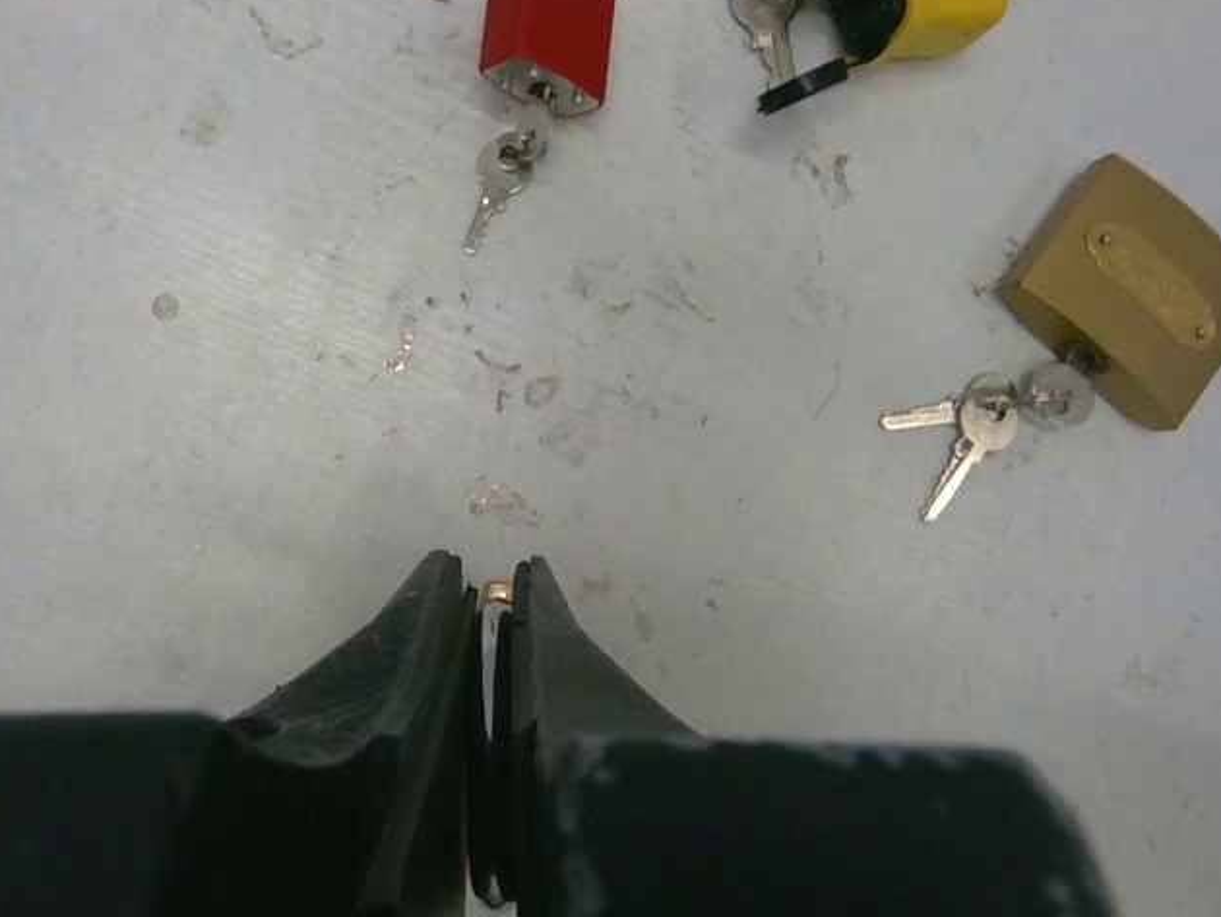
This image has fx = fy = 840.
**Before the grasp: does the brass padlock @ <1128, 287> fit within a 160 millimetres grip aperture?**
yes

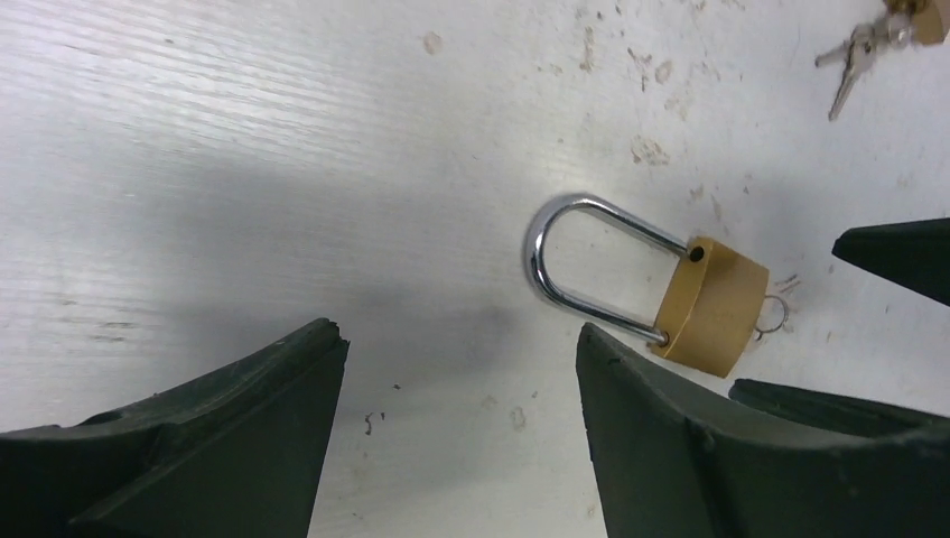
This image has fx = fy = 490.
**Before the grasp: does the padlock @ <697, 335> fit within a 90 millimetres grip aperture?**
yes

